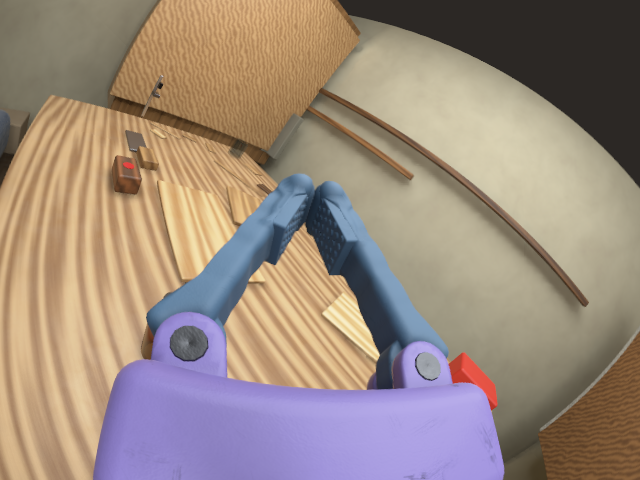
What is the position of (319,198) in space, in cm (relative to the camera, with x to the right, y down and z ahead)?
(0.0, -1.9, 12.0)

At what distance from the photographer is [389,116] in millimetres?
2016

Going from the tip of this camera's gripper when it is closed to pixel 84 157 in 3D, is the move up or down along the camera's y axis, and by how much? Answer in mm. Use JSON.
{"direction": "up", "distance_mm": 250}

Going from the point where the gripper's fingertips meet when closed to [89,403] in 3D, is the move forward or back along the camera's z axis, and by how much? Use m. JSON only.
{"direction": "forward", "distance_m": 0.075}

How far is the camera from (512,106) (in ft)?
4.79

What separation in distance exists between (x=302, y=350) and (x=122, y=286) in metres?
0.44

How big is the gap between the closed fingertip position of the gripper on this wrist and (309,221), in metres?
0.01

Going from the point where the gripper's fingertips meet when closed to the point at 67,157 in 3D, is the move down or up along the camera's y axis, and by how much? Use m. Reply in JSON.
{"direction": "up", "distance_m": 0.239}

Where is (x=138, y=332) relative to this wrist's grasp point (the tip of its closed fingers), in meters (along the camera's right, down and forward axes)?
(-0.318, 0.186, 0.230)

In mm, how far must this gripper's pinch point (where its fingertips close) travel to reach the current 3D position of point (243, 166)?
1547

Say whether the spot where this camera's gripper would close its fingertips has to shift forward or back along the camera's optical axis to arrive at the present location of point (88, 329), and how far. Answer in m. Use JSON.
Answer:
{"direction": "forward", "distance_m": 0.158}

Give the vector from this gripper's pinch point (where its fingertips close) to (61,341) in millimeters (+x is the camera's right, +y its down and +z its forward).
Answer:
(-397, 179, 104)

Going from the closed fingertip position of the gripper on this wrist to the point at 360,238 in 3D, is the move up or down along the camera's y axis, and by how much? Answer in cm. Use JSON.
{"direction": "down", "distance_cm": 2.0}

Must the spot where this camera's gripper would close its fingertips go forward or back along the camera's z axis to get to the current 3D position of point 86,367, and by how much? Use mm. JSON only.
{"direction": "forward", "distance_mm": 111}

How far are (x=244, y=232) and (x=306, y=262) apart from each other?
0.94 m

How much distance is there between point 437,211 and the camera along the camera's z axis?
1.81 metres

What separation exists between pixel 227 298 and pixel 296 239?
1.07 m

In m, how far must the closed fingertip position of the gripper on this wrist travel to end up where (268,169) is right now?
2.74

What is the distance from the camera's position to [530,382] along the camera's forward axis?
4.329 feet

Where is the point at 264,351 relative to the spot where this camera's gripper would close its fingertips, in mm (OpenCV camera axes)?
(-117, 267, 396)
